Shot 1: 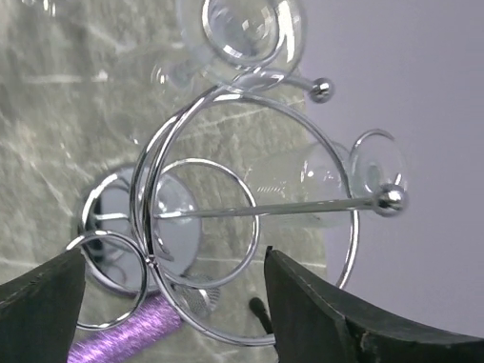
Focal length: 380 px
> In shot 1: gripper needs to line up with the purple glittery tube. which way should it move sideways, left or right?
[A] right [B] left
B
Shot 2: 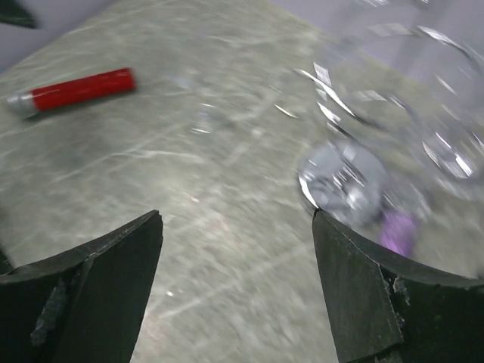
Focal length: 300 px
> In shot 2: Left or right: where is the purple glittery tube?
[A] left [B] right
B
